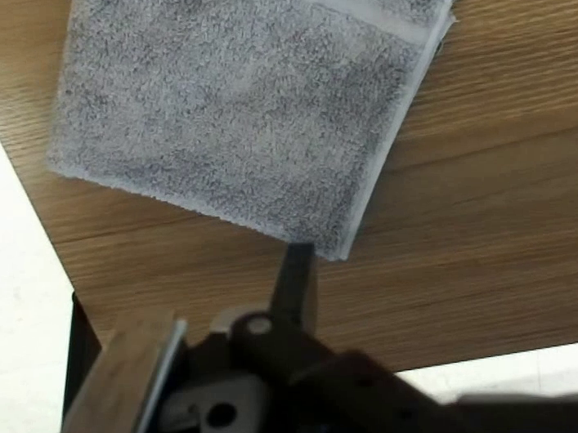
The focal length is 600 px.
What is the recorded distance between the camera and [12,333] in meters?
1.36

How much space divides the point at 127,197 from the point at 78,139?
0.05 metres

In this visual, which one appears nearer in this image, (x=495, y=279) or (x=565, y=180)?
(x=565, y=180)

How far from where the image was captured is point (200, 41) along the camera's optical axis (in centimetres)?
29.5

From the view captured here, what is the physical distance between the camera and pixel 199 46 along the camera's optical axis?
11.65 inches

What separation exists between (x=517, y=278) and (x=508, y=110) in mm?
111

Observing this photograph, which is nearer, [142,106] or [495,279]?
[142,106]

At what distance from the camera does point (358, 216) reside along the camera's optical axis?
31.6cm

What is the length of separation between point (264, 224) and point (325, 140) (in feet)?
0.19

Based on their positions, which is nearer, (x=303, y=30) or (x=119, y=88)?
(x=303, y=30)

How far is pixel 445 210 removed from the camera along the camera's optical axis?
34.2 cm

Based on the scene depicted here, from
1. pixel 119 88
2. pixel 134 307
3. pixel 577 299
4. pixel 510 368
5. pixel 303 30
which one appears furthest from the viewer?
pixel 510 368

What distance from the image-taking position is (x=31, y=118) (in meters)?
0.35

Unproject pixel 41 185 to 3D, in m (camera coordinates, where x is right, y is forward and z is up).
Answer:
(-0.139, 0.367, 0.018)

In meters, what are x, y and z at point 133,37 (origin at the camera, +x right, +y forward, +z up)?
(-0.073, 0.300, 0.086)

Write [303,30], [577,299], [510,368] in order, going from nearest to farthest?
[303,30] → [577,299] → [510,368]

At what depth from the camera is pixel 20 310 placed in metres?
1.33

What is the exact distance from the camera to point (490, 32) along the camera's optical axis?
0.29m

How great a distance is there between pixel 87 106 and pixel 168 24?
0.199 ft

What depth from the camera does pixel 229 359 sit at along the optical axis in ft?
0.38

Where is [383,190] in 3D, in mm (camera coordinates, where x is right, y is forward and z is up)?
(54, 341, 15)

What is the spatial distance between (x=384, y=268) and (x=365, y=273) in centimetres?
1.3

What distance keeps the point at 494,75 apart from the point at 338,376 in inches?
9.91
